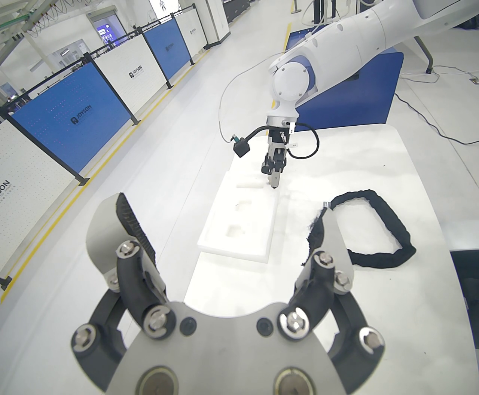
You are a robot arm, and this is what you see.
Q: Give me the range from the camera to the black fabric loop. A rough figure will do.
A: About 38 cm.
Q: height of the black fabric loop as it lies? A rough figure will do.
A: About 2 cm.
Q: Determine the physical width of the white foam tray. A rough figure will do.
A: About 20 cm.
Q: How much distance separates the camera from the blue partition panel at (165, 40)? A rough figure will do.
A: About 381 cm.
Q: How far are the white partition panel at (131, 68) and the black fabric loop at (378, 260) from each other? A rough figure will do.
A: About 430 cm.
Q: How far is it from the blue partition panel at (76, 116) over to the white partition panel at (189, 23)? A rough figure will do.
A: About 413 cm.
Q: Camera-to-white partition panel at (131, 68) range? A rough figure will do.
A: About 313 cm.
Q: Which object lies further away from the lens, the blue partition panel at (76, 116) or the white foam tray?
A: The blue partition panel.
